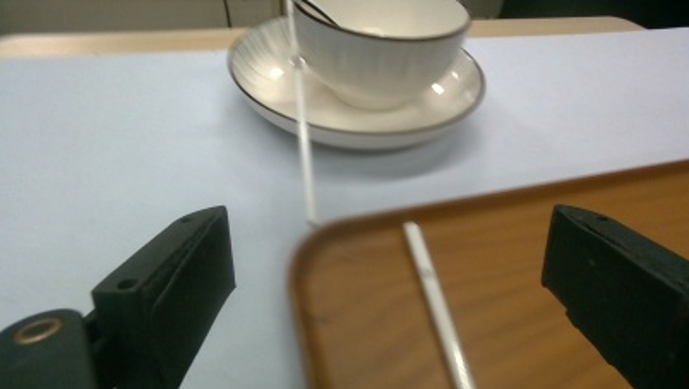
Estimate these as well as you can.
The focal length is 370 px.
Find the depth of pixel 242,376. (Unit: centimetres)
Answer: 13.9 cm
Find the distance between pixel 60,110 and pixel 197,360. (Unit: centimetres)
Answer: 20.5 cm
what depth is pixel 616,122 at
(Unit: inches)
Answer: 11.7 in
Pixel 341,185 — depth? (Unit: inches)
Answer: 8.6 in
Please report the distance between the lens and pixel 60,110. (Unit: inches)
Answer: 9.7 in
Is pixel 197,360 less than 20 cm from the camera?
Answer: Yes
